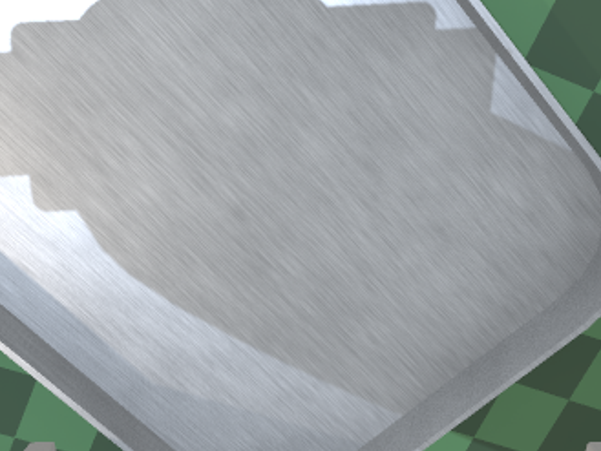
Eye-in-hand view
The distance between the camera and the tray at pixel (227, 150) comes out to 29.0 centimeters.
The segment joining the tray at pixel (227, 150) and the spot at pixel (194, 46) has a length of 4.0 centimeters.
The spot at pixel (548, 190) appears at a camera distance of 31.8 centimeters.
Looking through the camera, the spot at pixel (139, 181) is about 29.0 centimeters away.
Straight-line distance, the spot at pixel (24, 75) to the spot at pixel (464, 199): 16.7 centimeters.
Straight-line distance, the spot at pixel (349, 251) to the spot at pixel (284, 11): 9.5 centimeters.
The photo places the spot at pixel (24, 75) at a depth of 26.7 centimeters.
